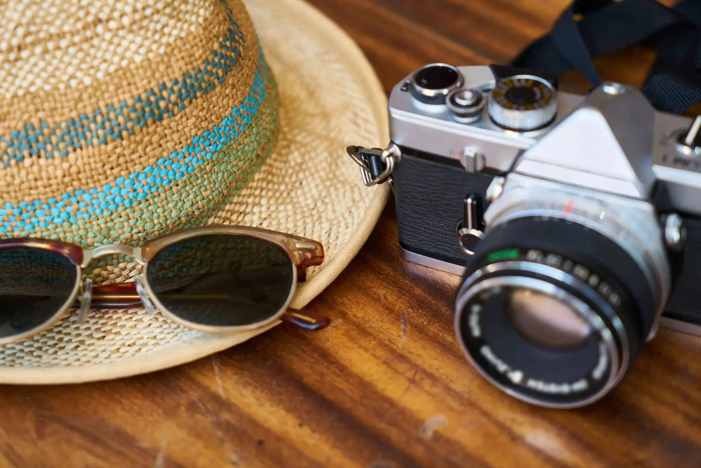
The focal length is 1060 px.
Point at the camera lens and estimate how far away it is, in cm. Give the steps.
Location: (553, 310)
Opposite edges: (464, 278), (642, 345)
Size in pixels = √((642 - 464)² + (345 - 278)²) = 190 px
Real size ≈ 5.7 cm
Depth = focal length × real size / size in pixels = 1060 × 5.7 / 190 = 31.8 cm
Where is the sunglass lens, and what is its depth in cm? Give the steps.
Location: (221, 279)
Opposite edges: (147, 278), (293, 281)
Size in pixels = √((293 - 147)² + (281 - 278)²) = 146 px
Real size ≈ 5.0 cm
Depth = focal length × real size / size in pixels = 1060 × 5.0 / 146 = 36.3 cm
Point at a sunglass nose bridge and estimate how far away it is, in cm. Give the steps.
Location: (111, 251)
Opposite edges: (83, 255), (140, 250)
Size in pixels = √((140 - 83)² + (255 - 250)²) = 57 px
Real size ≈ 1.9 cm
Depth = focal length × real size / size in pixels = 1060 × 1.9 / 57 = 35.3 cm
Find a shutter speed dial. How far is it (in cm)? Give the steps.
Location: (523, 103)
Opposite edges: (488, 105), (557, 100)
Size in pixels = √((557 - 488)² + (105 - 100)²) = 69 px
Real size ≈ 2.1 cm
Depth = focal length × real size / size in pixels = 1060 × 2.1 / 69 = 32.3 cm
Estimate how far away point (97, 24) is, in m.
0.326
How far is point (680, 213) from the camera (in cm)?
32.6
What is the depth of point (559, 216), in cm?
32.2
